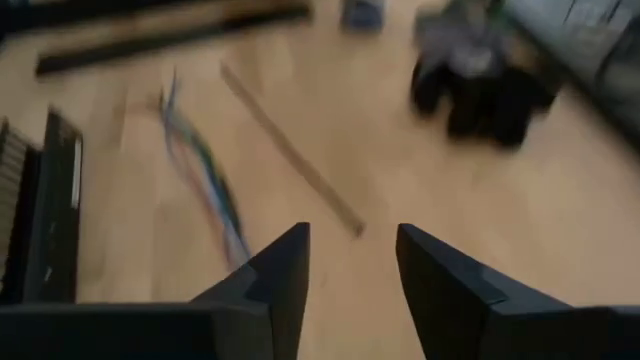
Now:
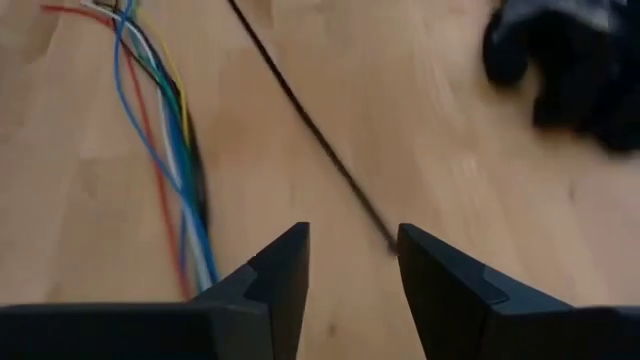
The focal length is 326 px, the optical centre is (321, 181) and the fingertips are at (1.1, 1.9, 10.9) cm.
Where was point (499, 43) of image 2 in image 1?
[421, 85]
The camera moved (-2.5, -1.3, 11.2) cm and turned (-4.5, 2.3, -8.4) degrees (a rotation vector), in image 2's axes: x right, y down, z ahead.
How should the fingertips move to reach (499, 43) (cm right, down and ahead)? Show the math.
Same point in image 1: (421, 85)
Lens distortion: small
Corrected for the turn = (421, 85) rotated by (4.5, -2.3, 8.4) degrees = (424, 73)
Shift in x = 424 - 499 = -75 px
Pixels from centre = 424 - 321 = 103 px
Depth = (focal length × move right - pixels from centre × move ahead) / shift = (326 × (-2.5) - 103 × 11.2) / (-75) = (-815 - 1153.6) / (-75) = -1968.6 / (-75) = 26.2 cm
Right of the camera ≈ 14.5 cm
Down from the camera ≈ -11.2 cm
Offset = (right, down, depth) - fingertips = (14.5, -11.2, 26.2) - (1.1, 1.9, 10.9) = (13.4, -13.1, 15.3) cm
Between the fingers? no
